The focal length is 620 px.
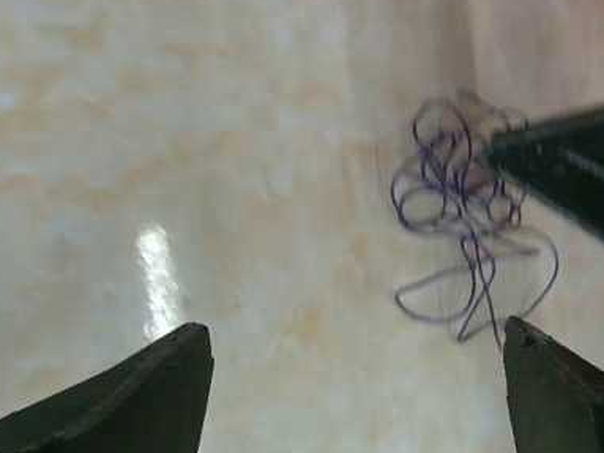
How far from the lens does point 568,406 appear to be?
97 millimetres

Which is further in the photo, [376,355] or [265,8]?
[376,355]

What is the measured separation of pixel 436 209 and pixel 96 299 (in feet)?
0.623

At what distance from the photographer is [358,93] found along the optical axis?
0.315 meters

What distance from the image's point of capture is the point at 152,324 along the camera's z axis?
248 mm

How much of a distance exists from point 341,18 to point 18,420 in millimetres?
264

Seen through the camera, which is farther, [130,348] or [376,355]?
[376,355]

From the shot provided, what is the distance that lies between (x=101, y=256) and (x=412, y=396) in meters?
0.181

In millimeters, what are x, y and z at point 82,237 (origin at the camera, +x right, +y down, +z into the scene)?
(-81, 4, 235)

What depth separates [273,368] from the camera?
27.9 cm

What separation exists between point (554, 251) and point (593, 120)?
0.176 meters

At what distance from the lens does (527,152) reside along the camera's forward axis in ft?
0.876

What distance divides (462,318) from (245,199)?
0.512 feet

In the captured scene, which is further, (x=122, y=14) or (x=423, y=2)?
(x=423, y=2)

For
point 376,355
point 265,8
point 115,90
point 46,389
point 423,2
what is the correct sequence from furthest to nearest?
point 423,2 > point 376,355 > point 265,8 > point 115,90 > point 46,389

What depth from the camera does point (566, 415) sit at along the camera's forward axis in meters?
0.098

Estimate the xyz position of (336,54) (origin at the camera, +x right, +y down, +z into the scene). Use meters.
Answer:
(0.018, -0.084, 0.307)

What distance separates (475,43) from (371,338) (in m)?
0.190

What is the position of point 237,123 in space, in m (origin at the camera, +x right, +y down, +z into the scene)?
(-0.028, -0.044, 0.274)

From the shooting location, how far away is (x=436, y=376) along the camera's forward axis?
1.110 feet

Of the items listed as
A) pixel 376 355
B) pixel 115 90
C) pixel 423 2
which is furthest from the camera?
pixel 423 2

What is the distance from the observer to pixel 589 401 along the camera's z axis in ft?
0.293

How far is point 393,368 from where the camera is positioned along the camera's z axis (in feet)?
1.051
